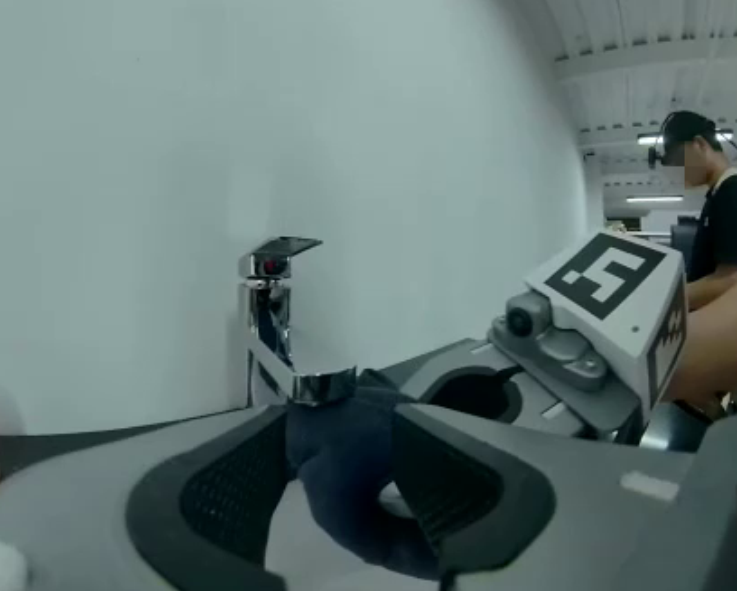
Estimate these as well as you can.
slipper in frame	NO
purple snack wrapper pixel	Not found
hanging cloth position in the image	column 360, row 481
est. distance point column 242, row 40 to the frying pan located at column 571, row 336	Frying pan not visible
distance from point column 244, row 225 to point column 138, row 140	0.139 m
